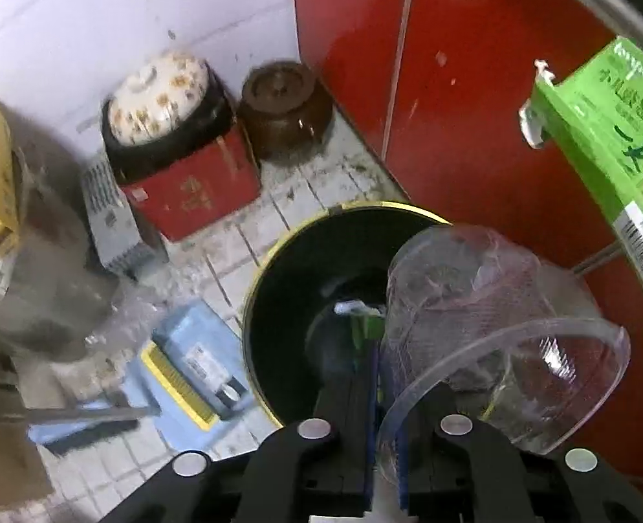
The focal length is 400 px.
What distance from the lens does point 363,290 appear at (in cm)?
56.3

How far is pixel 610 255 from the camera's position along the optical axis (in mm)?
333

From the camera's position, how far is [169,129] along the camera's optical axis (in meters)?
0.633

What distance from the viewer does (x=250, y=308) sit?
33.7cm

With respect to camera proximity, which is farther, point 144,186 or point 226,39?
point 226,39

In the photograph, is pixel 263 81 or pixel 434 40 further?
pixel 263 81

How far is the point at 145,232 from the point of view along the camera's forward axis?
0.803 metres

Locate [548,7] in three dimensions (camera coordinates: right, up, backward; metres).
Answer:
(0.181, 0.214, -0.240)

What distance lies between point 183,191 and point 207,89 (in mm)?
207

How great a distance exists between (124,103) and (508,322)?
0.751 m

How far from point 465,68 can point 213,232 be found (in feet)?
2.225

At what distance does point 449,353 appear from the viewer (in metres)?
0.091

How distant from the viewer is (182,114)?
2.074 ft

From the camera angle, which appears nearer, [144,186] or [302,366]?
[302,366]

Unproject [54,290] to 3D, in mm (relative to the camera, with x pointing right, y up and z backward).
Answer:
(-540, -60, -662)

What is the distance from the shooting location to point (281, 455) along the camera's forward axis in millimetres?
73

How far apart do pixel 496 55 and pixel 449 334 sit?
0.364 m

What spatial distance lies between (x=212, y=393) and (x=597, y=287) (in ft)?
2.307

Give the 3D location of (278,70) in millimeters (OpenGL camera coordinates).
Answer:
(-106, 419, -803)

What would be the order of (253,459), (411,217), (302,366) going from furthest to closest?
(302,366), (411,217), (253,459)

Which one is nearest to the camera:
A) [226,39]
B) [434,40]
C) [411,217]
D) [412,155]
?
[411,217]

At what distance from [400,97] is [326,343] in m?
0.395

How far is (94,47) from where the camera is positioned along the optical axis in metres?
0.606
